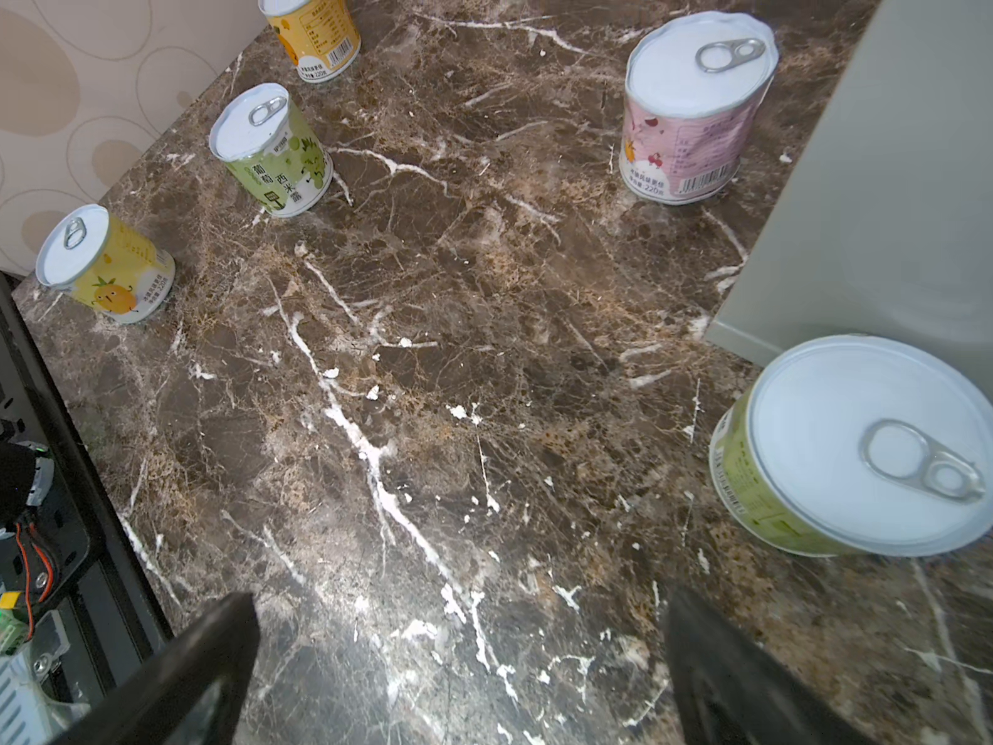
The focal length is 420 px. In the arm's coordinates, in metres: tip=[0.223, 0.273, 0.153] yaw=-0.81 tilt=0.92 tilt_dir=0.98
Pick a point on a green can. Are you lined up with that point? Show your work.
Green can: at (265, 142)
Going straight down, the gripper lands at: (533, 589)
Error right in the image ≈ -0.169 m
Error up in the image ≈ 0.287 m
Image right, in the arm's axes = (cos(yaw), sin(yaw)) = (cos(-0.81), sin(-0.81)) = (0.689, -0.724)
Image up, in the arm's axes = (-sin(yaw), cos(yaw)) = (0.724, 0.689)
Move = error right × image right + error up × image up = -0.169 × (0.689, -0.724) + 0.287 × (0.724, 0.689) = (0.091, 0.320) m
Goal = tip + move = (0.223, 0.273) + (0.091, 0.320) = (0.314, 0.593) m
Distance to move = √(0.091² + 0.320²) = 0.333 m
Lined up (within 0.02 m)? 0.333 ≥ 0.02, so no
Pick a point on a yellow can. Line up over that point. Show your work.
Yellow can: at (102, 262)
Going straight down, the gripper lands at: (533, 589)
Error right in the image ≈ -0.317 m
Error up in the image ≈ 0.223 m
Image right, in the arm's axes = (cos(yaw), sin(yaw)) = (cos(-0.81), sin(-0.81)) = (0.689, -0.724)
Image up, in the arm's axes = (-sin(yaw), cos(yaw)) = (0.724, 0.689)
Move = error right × image right + error up × image up = -0.317 × (0.689, -0.724) + 0.223 × (0.724, 0.689) = (-0.057, 0.383) m
Goal = tip + move = (0.223, 0.273) + (-0.057, 0.383) = (0.166, 0.656) m
Distance to move = √((-0.057)² + 0.383²) = 0.387 m
Already lined up (within 0.02 m)? 0.387 ≥ 0.02, so no
